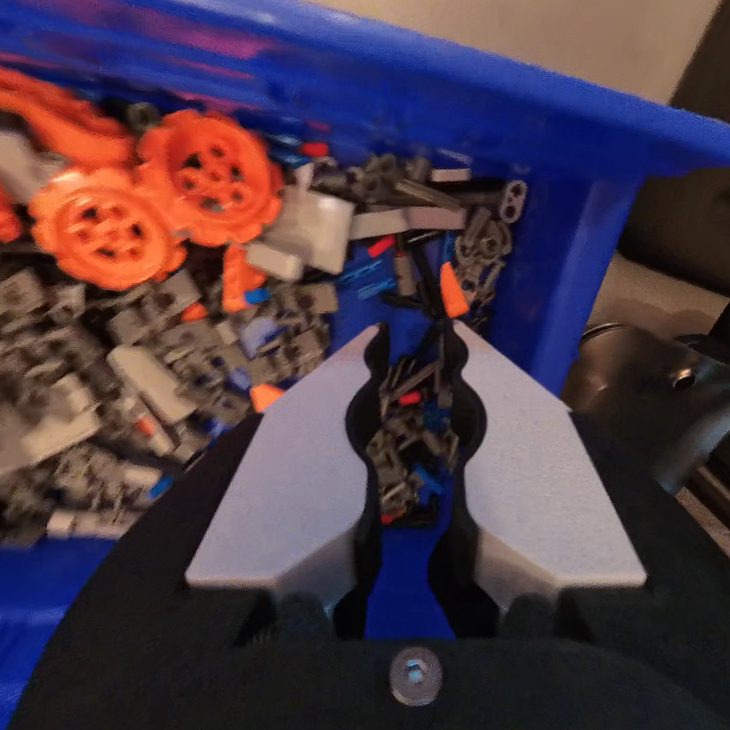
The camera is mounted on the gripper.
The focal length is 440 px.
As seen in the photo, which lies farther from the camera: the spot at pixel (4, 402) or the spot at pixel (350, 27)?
The spot at pixel (4, 402)
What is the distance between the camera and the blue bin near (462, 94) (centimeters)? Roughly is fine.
About 8cm
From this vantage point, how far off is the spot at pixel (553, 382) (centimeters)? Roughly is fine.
About 15cm
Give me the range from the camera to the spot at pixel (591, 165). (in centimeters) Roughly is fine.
About 11cm
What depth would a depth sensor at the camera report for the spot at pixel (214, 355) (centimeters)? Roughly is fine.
About 19cm
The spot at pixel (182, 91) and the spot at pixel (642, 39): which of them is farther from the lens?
The spot at pixel (642, 39)
